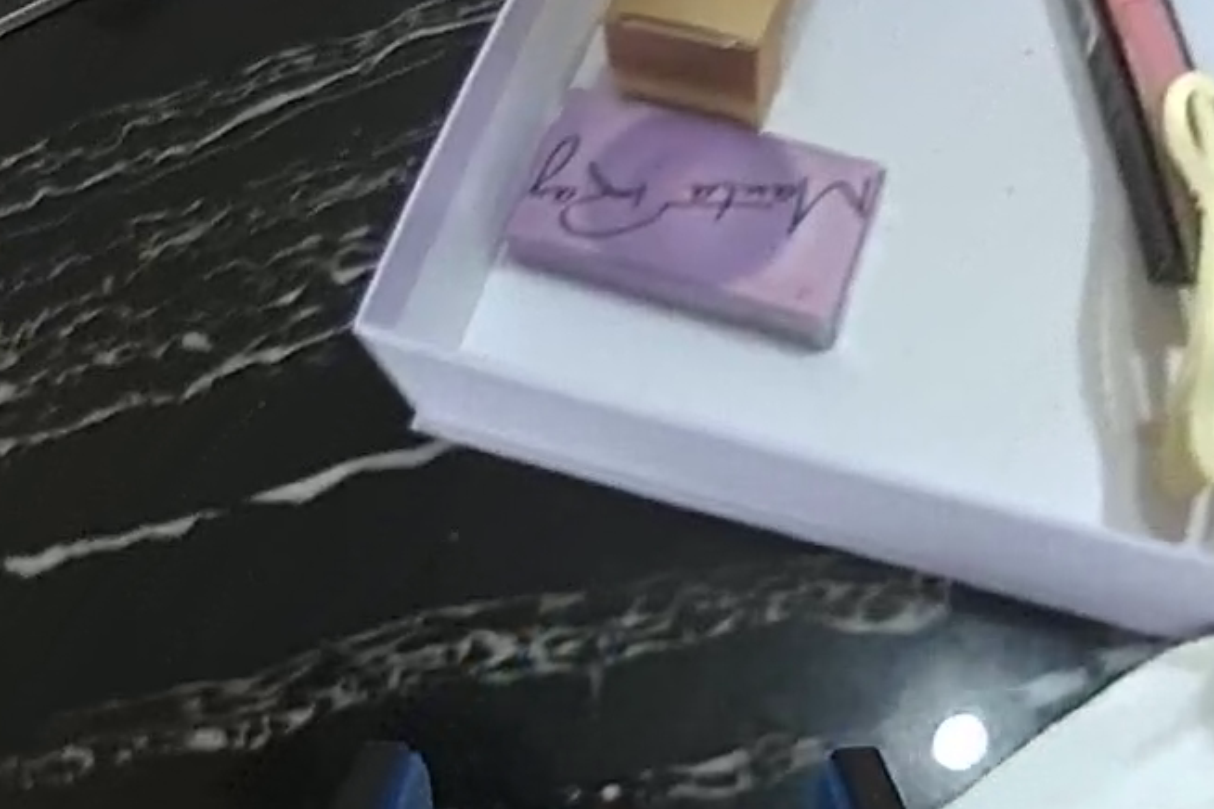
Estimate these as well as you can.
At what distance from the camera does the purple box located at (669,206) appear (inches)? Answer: Approx. 11.2 inches.
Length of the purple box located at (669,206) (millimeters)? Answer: Approx. 88 millimeters.
